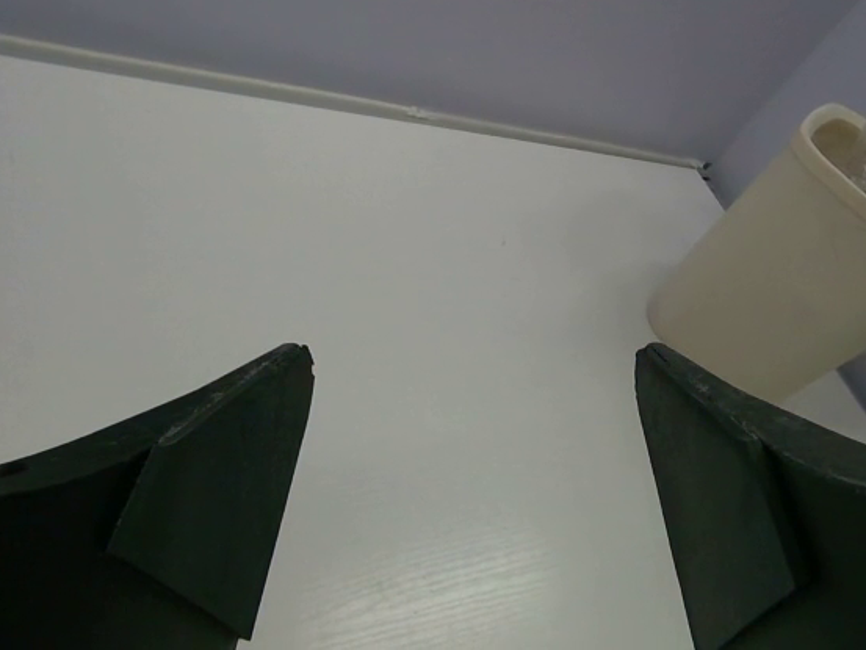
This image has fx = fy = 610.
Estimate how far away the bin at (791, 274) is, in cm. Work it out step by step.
Physical size ≈ 17.7 cm
Edges: (738, 199), (864, 351)
Size in the image = √((864 − 738)² + (351 − 199)²) = 197 px
Depth = focal length × physical size ÷ size in the image = 610 × 17.7 ÷ 197 = 54.8 cm
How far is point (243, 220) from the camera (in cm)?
54.4
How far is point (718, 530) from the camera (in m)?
0.096
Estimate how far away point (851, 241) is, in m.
0.484
